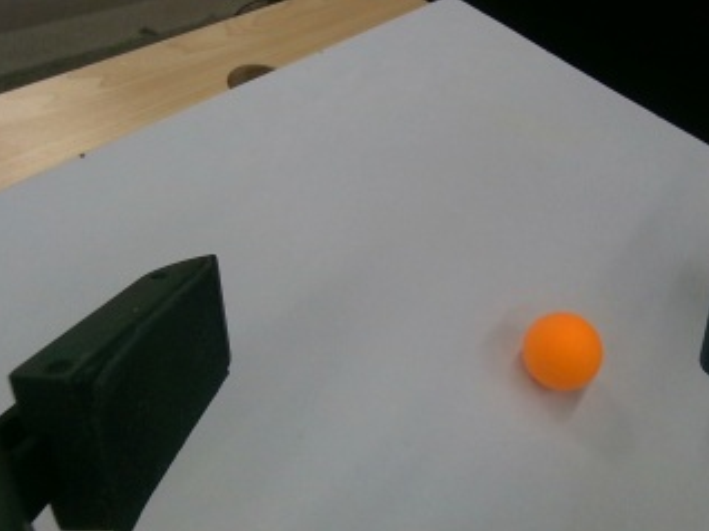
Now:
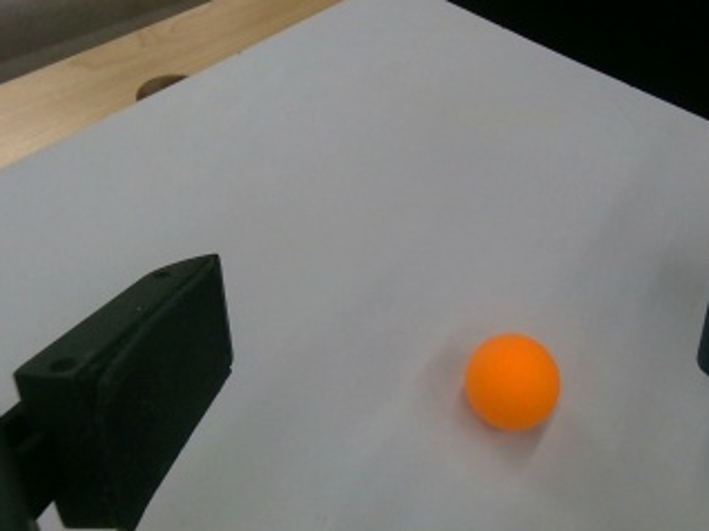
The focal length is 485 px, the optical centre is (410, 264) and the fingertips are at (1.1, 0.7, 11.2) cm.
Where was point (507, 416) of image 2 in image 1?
[557, 377]
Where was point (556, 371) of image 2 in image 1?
[600, 343]
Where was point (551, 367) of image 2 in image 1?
[596, 339]
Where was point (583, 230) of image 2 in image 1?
[615, 236]
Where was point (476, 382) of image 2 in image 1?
[532, 349]
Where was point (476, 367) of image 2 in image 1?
[532, 336]
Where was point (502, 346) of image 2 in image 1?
[556, 321]
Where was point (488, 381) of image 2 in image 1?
[543, 348]
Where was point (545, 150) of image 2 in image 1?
[583, 165]
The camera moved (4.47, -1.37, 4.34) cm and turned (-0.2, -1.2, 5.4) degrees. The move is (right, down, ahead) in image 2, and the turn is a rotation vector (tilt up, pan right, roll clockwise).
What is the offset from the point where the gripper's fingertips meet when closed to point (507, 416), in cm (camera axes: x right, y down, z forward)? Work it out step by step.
Match in image 1: (557, 377)
Lens distortion: small
With the camera's turn undone = (557, 377) rotated by (0.2, 1.2, -5.4) degrees = (578, 361)
Disparity in x = 578 - 507 = 71 px
Pixels from centre = 578 - 410 = 168 px
Depth = (focal length × move right - pixels from centre × move ahead) / disparity = (485 × 4.47 - 168 × 4.34) / 71 = (2167.95 - 729.12) / 71 = 1438.83 / 71 = 20.3 cm
Right of the camera = (x - centre x) × depth / focal length = (507 - 410) × 20.3 / 485 = 4.1 cm
Down from the camera = (y - centre y) × depth / focal length = (416 - 264) × 20.3 / 485 = 6.4 cm
From the fingertips = (right, down, depth) - fingertips = (4.1, 6.4, 20.3) - (1.1, 0.7, 11.2) = (3.0, 5.7, 9.1) cm
Would closing now pinch that exact spot? no
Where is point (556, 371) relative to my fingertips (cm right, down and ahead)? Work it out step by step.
Match in image 1: (600, 343)
Lens distortion: small
With the camera's turn undone = (600, 343) rotated by (0.2, 1.2, -5.4) degrees = (618, 323)
Disparity in x = 618 - 556 = 62 px
Pixels from centre = 618 - 410 = 208 px
Depth = (focal length × move right - pixels from centre × move ahead) / disparity = (485 × 4.47 - 208 × 4.34) / 62 = (2167.95 - 902.72) / 62 = 1265.23 / 62 = 20.4 cm
Right of the camera = (x - centre x) × depth / focal length = (556 - 410) × 20.4 / 485 = 6.1 cm
Down from the camera = (y - centre y) × depth / focal length = (371 - 264) × 20.4 / 485 = 4.5 cm
From the fingertips = (right, down, depth) - fingertips = (6.1, 4.5, 20.4) - (1.1, 0.7, 11.2) = (5.0, 3.8, 9.2) cm
Would closing now pinch that exact spot? no
